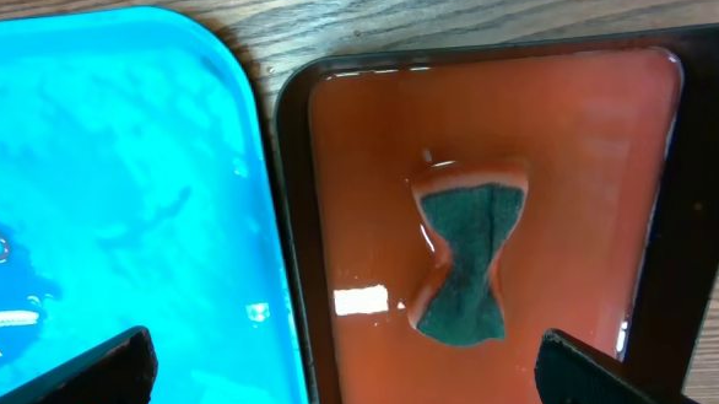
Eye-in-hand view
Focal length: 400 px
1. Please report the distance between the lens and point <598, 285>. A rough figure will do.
23 cm.
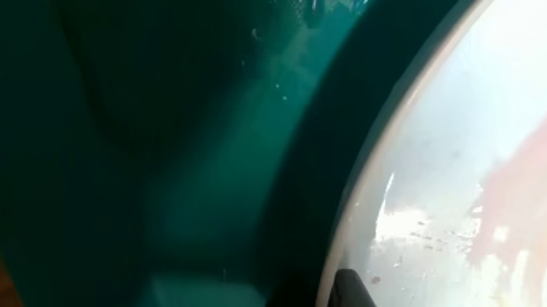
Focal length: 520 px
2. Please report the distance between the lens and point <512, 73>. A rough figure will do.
9 cm.
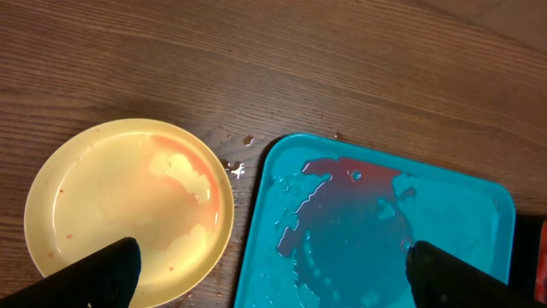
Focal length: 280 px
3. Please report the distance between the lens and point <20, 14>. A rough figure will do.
27 cm.
